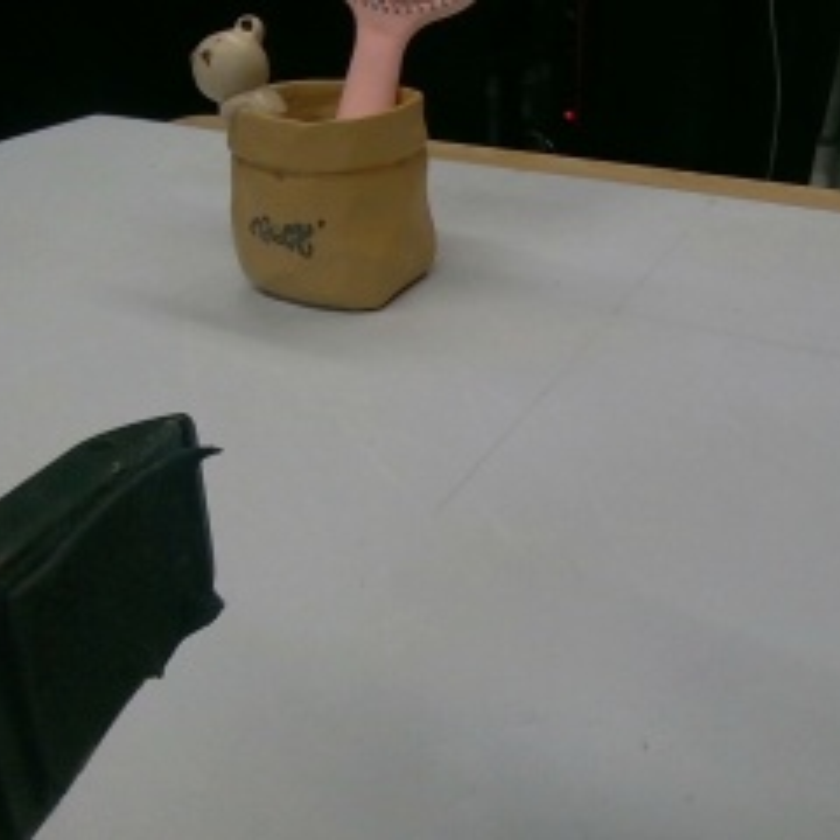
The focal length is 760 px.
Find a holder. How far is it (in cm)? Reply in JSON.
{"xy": [334, 194], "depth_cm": 28.2}
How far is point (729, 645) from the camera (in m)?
0.171
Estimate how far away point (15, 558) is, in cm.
5.9
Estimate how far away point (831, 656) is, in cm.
16.8
